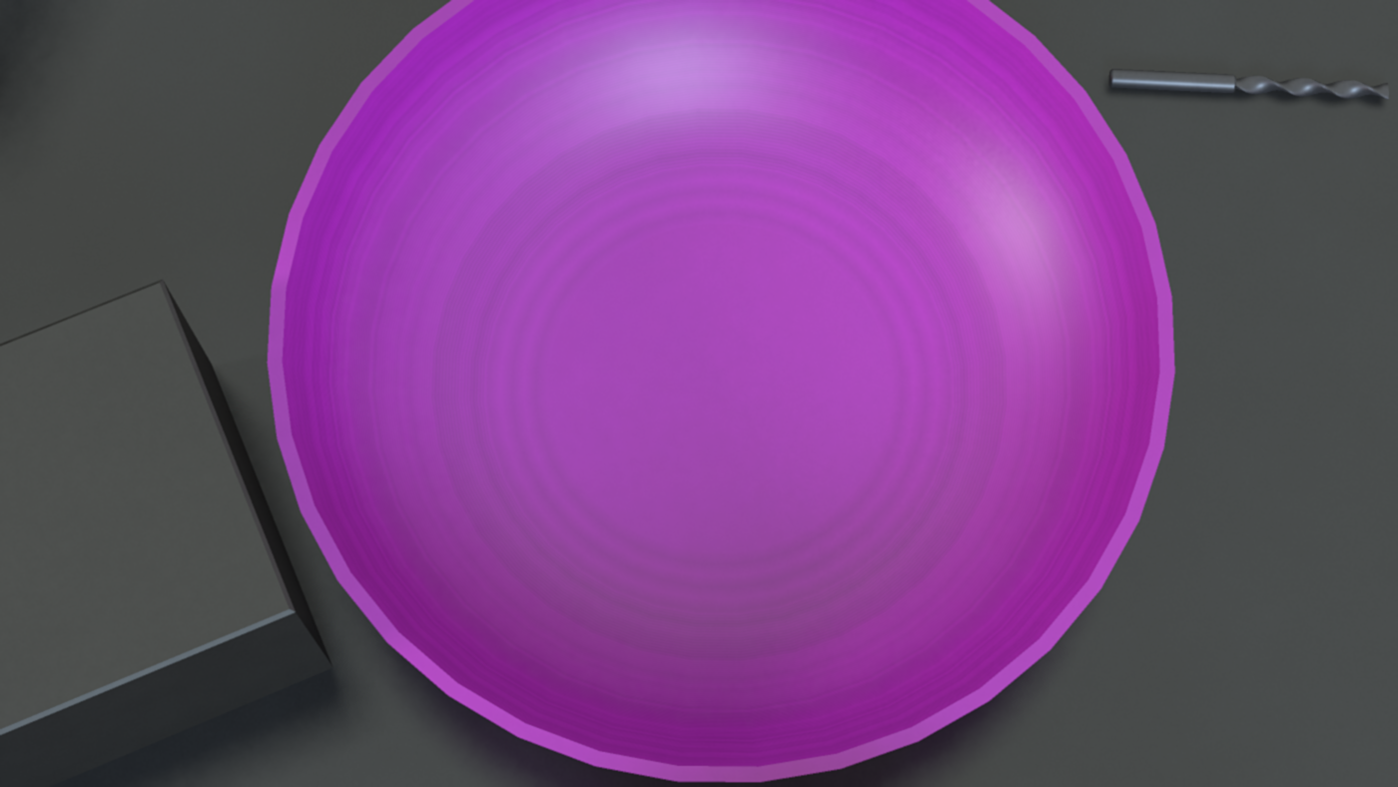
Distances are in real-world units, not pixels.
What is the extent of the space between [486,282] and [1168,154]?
15.6cm

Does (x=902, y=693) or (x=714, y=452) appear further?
(x=714, y=452)

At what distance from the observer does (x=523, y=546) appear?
58.9cm

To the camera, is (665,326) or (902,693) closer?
(902,693)

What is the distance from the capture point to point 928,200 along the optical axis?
608 millimetres

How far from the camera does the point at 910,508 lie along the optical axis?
0.594m

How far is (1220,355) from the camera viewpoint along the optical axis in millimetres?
609

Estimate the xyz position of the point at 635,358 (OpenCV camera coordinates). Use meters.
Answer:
(-0.014, -0.008, 0.604)

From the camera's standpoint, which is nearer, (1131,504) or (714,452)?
(1131,504)

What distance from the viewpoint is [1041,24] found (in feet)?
2.069

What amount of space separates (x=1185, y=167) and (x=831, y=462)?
107 mm

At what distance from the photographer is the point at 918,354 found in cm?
60.4

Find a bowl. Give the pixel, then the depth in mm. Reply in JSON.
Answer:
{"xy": [721, 369], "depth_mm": 604}

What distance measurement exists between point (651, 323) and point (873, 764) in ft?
0.353

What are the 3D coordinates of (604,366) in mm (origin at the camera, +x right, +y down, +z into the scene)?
(-21, -6, 604)

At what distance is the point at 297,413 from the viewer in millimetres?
561

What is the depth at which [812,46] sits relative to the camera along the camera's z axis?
0.606m

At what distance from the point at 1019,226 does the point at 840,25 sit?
59 mm
